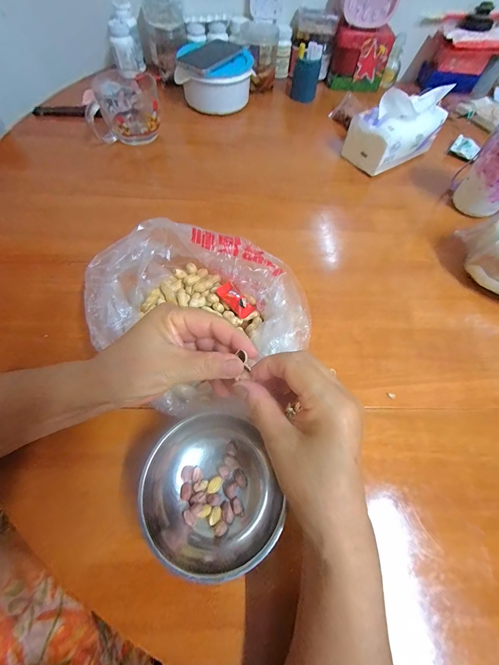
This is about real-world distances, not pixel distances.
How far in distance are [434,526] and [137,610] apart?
275mm

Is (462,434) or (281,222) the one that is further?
(281,222)

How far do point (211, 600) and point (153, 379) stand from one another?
0.198m

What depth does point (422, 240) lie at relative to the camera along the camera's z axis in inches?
17.96

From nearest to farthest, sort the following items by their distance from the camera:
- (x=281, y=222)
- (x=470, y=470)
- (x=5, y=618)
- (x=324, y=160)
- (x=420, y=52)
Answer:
(x=5, y=618) → (x=470, y=470) → (x=281, y=222) → (x=324, y=160) → (x=420, y=52)

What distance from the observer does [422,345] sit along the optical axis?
0.361 metres

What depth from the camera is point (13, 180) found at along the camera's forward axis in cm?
49.5

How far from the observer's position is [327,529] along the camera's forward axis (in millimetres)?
174

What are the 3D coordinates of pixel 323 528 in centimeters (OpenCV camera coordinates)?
(4.6, 12.2, 17.5)

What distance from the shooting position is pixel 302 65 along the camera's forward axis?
0.637 meters

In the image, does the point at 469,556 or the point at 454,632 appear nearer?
the point at 454,632

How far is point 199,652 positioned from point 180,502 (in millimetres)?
105

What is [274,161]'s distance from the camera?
1.873 ft

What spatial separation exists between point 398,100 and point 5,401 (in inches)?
26.97

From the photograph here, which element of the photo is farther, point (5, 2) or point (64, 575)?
point (5, 2)

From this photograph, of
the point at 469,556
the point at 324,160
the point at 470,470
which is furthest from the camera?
the point at 324,160

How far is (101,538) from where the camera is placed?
24.9cm

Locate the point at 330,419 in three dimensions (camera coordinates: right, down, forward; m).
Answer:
(0.050, 0.054, 0.173)

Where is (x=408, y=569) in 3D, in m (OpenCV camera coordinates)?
(0.142, 0.212, 0.251)

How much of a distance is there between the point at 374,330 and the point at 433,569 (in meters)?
0.245

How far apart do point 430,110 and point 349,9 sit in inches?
14.87

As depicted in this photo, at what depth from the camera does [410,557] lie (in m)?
0.254

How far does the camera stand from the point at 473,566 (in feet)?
0.840
